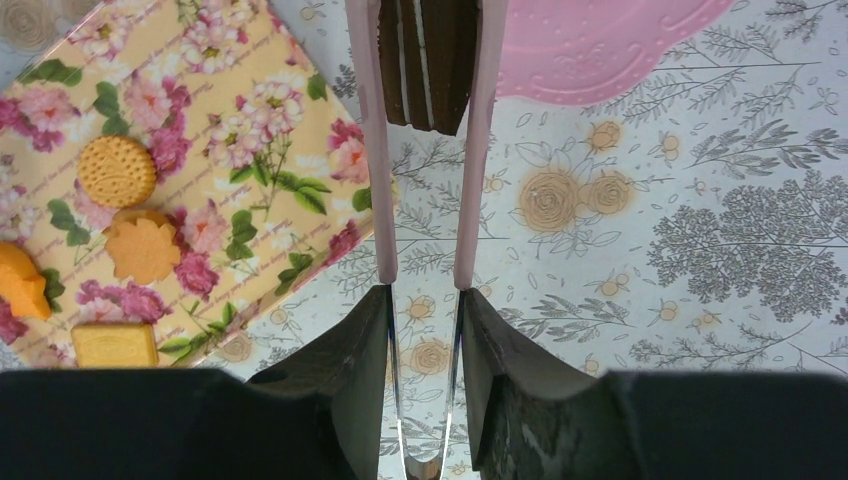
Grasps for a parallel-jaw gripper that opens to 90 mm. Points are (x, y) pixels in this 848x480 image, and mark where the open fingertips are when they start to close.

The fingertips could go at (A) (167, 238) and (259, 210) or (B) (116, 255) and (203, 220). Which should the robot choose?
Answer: B

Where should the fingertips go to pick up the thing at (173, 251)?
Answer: [[134, 190], [175, 290]]

